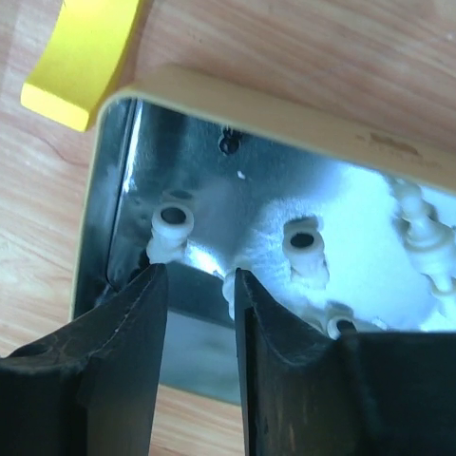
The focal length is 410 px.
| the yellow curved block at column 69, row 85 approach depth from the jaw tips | 4.7 cm |
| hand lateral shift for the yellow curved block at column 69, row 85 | left: 4.5 cm |
